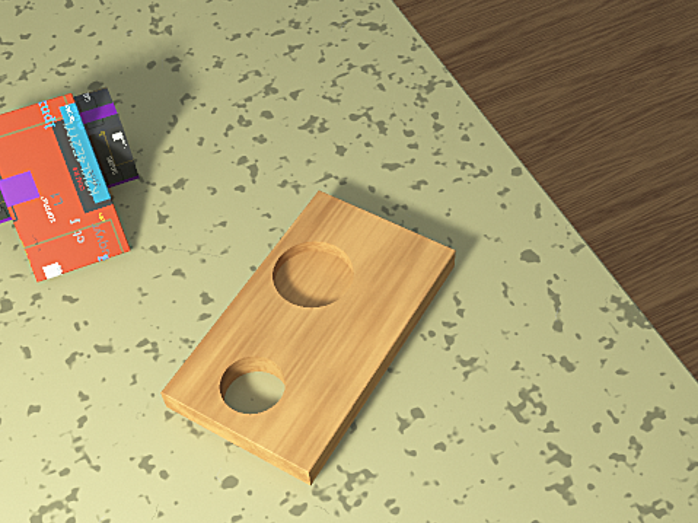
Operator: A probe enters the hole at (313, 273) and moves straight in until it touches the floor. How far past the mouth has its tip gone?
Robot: 0.9 cm
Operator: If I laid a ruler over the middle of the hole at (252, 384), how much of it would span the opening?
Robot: 3.3 cm
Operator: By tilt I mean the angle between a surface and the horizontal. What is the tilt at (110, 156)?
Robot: 90 deg
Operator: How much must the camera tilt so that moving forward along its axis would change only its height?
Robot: 36 deg
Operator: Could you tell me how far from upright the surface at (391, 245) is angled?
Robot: 90 deg
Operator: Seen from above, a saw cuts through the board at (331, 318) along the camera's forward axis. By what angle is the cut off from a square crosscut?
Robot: 59 deg
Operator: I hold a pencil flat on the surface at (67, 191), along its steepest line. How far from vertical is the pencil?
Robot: 49 deg
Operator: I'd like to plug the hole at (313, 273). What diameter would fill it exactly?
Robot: 4.4 cm
